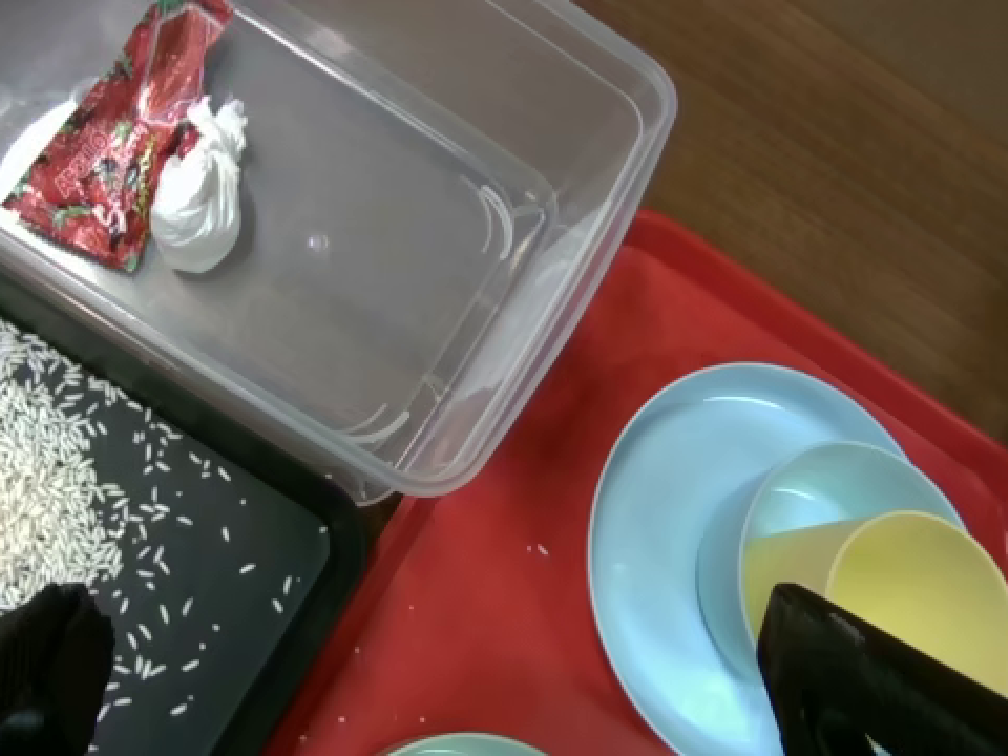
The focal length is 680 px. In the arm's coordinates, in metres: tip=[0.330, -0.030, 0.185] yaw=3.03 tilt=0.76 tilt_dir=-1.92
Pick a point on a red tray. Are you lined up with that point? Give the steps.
Red tray: at (465, 652)
Where the gripper would land if it went straight down: (332, 590)
Gap right in the picture ~ 0.057 m
Gap up in the picture ~ -0.024 m
Picture right, in the arm's axes = (cos(yaw), sin(yaw)) = (cos(3.03), sin(3.03)) = (-0.994, 0.111)
Picture up, in the arm's axes = (-sin(yaw), cos(yaw)) = (-0.111, -0.994)
Move = gap right * picture right + gap up * picture up = 0.057 * (-0.994, 0.111) + (-0.024) * (-0.111, -0.994) = (-0.054, 0.030) m
Target = tip + move = (0.330, -0.030) + (-0.054, 0.030) = (0.276, 0.000) m
Length of the move = sqrt((-0.054)**2 + 0.030**2) = 0.062 m
Lined up (within 0.02 m)? 0.062 >= 0.02, so no
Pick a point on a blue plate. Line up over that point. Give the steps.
Blue plate: at (744, 412)
Where the gripper would land if it went straight down: (332, 590)
Gap right in the picture ~ 0.197 m
Gap up in the picture ~ 0.084 m
Picture right, in the arm's axes = (cos(yaw), sin(yaw)) = (cos(3.03), sin(3.03)) = (-0.994, 0.111)
Picture up, in the arm's axes = (-sin(yaw), cos(yaw)) = (-0.111, -0.994)
Move = gap right * picture right + gap up * picture up = 0.197 * (-0.994, 0.111) + 0.084 * (-0.111, -0.994) = (-0.205, -0.062) m
Target = tip + move = (0.330, -0.030) + (-0.205, -0.062) = (0.125, -0.092) m
Length of the move = sqrt((-0.205)**2 + (-0.062)**2) = 0.214 m
Lined up before moving (within 0.02 m)? 0.214 >= 0.02, so no
